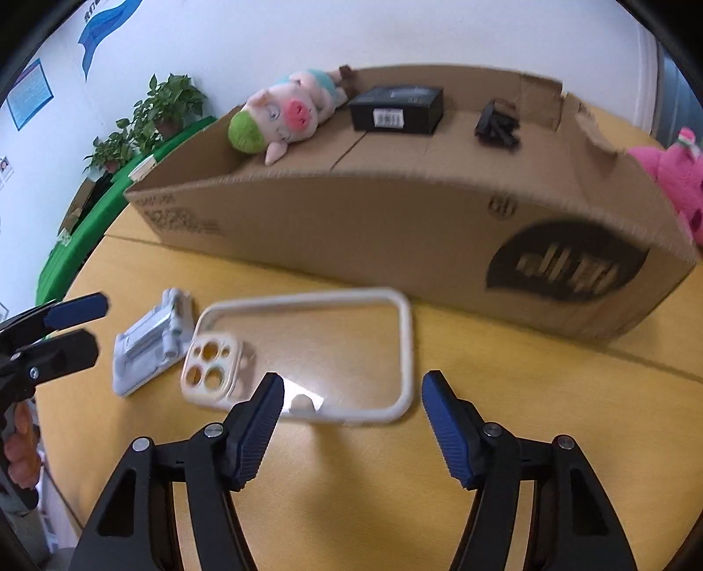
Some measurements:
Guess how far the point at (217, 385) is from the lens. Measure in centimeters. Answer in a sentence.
The point at (217, 385) has a depth from the camera of 14.6 centimetres.
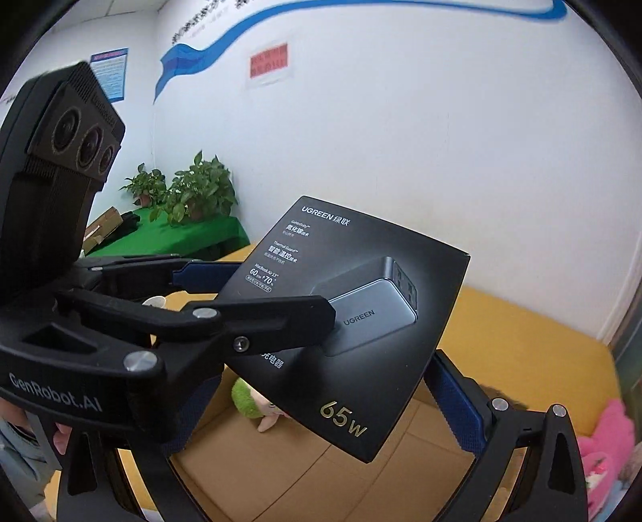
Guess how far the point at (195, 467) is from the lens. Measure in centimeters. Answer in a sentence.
The point at (195, 467) has a depth from the camera of 24.8 centimetres.
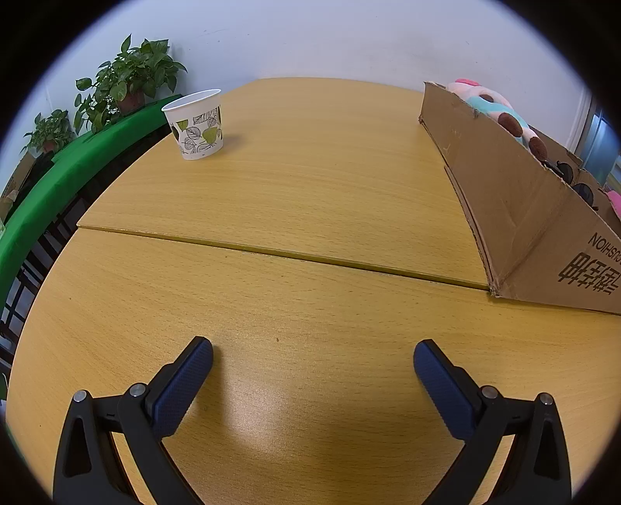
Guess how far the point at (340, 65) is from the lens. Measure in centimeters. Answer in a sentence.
The point at (340, 65) has a depth from the camera of 57.6 centimetres.
